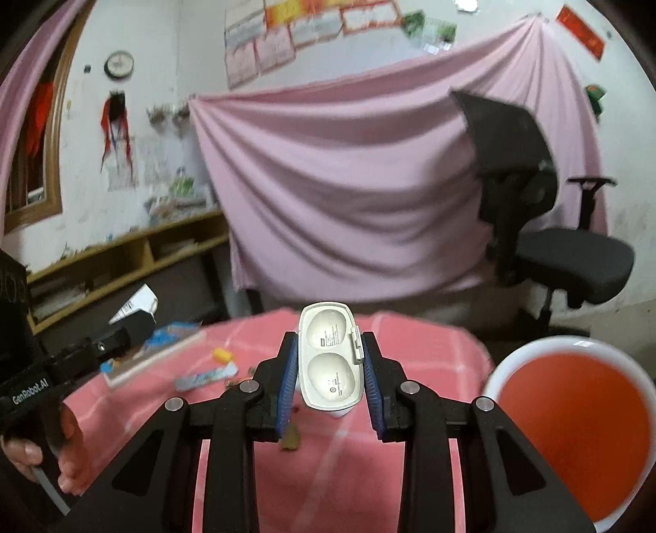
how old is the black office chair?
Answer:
the photo can't show how old the chair is.
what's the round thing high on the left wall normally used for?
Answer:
it's a clock, so it's used for telling the time.
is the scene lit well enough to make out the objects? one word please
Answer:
yes
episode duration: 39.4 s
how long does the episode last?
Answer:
39.4 seconds
What depth would a depth sensor at the camera report for the point at (x=205, y=377), in inches?
Answer:
roughly 10 in
